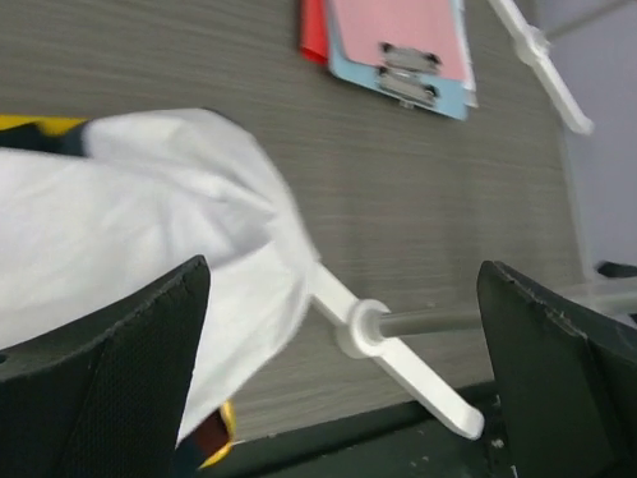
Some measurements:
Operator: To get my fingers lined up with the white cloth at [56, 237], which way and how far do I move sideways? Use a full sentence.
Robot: The lateral shift required before the jaws line up with the white cloth at [56, 237] is 6.4 inches to the left.
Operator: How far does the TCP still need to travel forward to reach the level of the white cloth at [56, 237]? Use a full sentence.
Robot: Measured along the approach axis, the fingertips are short of the white cloth at [56, 237] by 3.2 inches.
